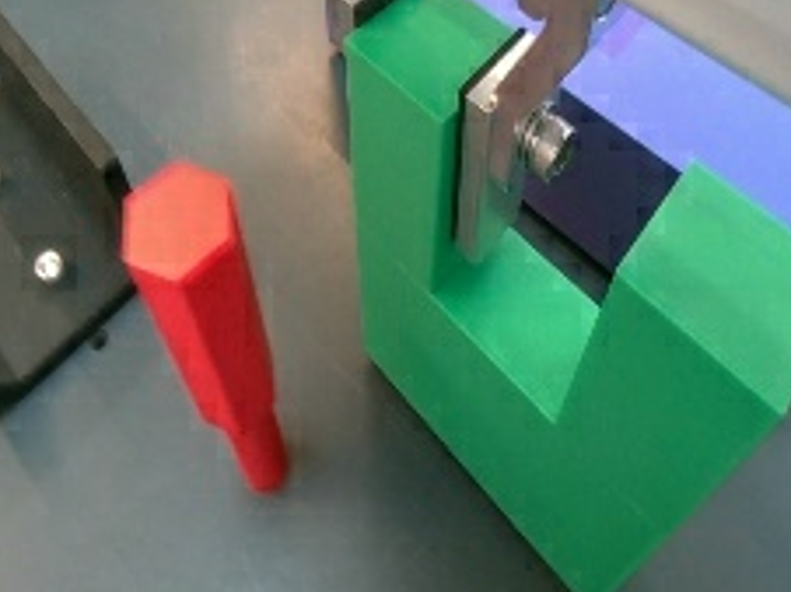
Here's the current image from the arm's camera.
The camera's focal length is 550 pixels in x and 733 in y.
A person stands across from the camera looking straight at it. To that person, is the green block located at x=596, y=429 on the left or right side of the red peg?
Left.

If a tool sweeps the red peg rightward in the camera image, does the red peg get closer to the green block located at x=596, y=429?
Yes.

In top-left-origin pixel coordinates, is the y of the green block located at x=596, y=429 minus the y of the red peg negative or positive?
Positive.

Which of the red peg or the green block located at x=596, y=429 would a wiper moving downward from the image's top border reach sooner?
The red peg.

